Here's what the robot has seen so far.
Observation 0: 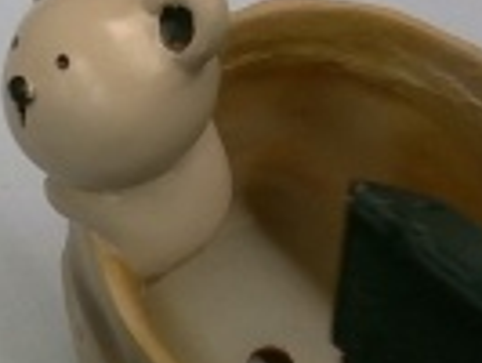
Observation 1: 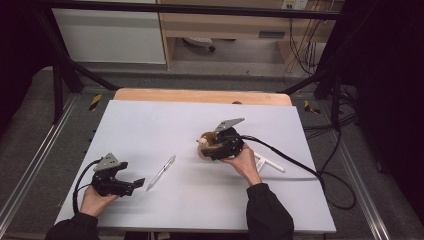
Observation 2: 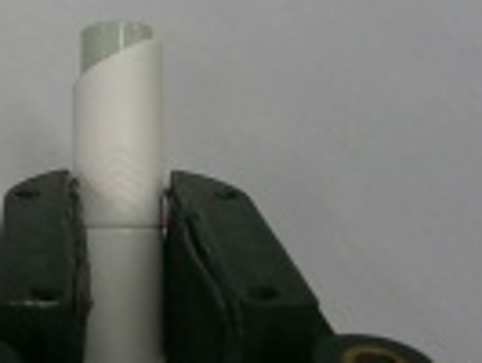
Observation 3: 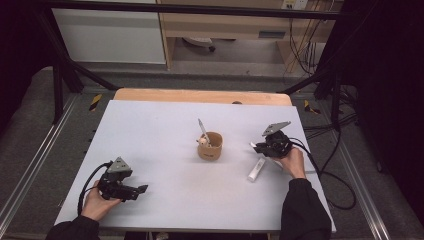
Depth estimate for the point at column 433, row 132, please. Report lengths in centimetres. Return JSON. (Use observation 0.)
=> {"answer_cm": 13.2}
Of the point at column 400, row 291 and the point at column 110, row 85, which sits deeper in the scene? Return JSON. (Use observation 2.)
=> {"answer": "point at column 400, row 291"}
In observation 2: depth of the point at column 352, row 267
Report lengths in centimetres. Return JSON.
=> {"answer_cm": 15.2}
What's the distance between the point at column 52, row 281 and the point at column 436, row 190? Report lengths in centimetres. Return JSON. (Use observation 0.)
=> {"answer_cm": 8.9}
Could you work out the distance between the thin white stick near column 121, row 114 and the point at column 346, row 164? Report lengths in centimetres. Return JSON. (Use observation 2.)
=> {"answer_cm": 7.4}
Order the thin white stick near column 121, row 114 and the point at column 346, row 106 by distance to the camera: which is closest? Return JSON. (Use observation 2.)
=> {"answer": "thin white stick near column 121, row 114"}
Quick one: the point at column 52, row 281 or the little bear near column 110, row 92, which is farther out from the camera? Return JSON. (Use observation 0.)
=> {"answer": "point at column 52, row 281"}
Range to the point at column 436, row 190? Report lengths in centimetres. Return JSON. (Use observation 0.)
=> {"answer_cm": 13.7}
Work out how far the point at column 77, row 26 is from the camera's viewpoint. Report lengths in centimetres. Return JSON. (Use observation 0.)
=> {"answer_cm": 8.8}
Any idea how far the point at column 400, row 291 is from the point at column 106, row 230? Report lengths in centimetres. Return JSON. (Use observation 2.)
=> {"answer_cm": 7.5}
